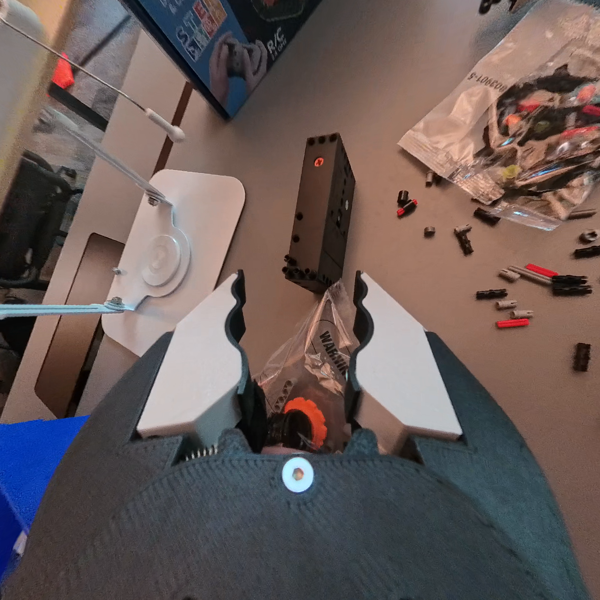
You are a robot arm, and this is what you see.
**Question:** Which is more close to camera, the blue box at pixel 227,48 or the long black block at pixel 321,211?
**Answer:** The long black block, by the look of it.

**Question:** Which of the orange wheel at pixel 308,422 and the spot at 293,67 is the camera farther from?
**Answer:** The spot at 293,67 is farther.

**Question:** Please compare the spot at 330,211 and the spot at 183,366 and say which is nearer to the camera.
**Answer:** That's the spot at 183,366.

